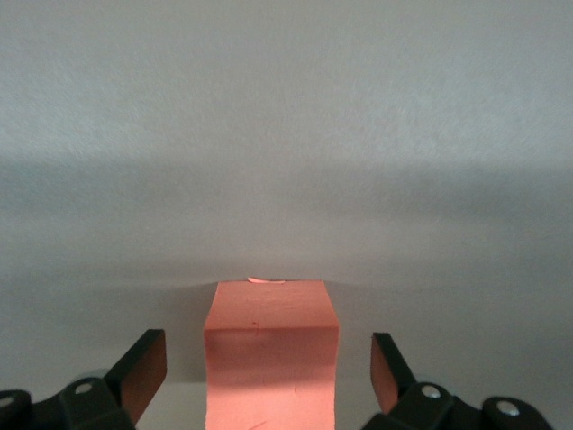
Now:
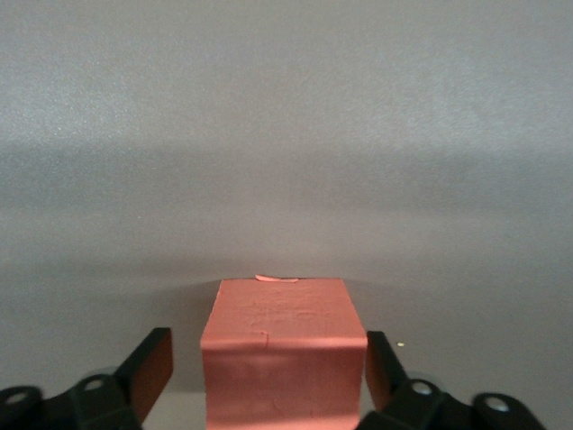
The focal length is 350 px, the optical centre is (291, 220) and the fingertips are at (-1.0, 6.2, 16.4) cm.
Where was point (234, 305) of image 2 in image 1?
[230, 302]
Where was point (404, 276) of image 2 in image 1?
[377, 278]
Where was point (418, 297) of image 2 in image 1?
[389, 296]
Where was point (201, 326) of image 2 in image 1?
[201, 321]
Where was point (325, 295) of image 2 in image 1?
[307, 293]
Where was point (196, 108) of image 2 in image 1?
[197, 135]
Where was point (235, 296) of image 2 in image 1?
[231, 295]
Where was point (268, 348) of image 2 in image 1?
[258, 335]
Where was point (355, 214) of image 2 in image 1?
[334, 224]
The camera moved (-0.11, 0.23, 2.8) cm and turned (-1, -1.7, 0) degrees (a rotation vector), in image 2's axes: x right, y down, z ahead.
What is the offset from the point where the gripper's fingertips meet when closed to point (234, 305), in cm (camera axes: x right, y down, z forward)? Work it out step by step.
Same point in image 1: (230, 302)
Lens distortion: small, but the parallax is too slight for a reliable depth
Estimated depth: about 14.9 cm
Right of the camera = (x - centre x) * depth / focal length = (234 - 291) * 14.9 / 350 = -2.4 cm
Down from the camera = (y - centre y) * depth / focal length = (305 - 220) * 14.9 / 350 = 3.6 cm
From the fingertips = (right, down, depth) - fingertips = (-2.4, 3.6, 14.9) - (-1.0, 6.2, 16.4) = (-1.4, -2.6, -1.5) cm
Between the fingers? no
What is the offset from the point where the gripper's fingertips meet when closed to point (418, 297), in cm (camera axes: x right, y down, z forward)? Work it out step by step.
Same point in image 1: (389, 296)
Lens distortion: small
Corrected for the turn = (389, 296) rotated by (1, 1.7, 0) degrees = (400, 290)
Parallax in x = 400 - 418 = -18 px
Pixels from centre = 400 - 291 = 109 px
Depth = (focal length * move right - pixels from centre * move ahead) / parallax = (350 * (-0.11) - 109 * 2.8) / (-18) = (-38.5 - 305.2) / (-18) = -343.7 / (-18) = 19.1 cm
Right of the camera = (x - centre x) * depth / focal length = (418 - 291) * 19.1 / 350 = 6.9 cm
Down from the camera = (y - centre y) * depth / focal length = (297 - 220) * 19.1 / 350 = 4.2 cm
From the fingertips = (right, down, depth) - fingertips = (6.9, 4.2, 19.1) - (-1.0, 6.2, 16.4) = (7.9, -2.0, 2.7) cm
Between the fingers? no
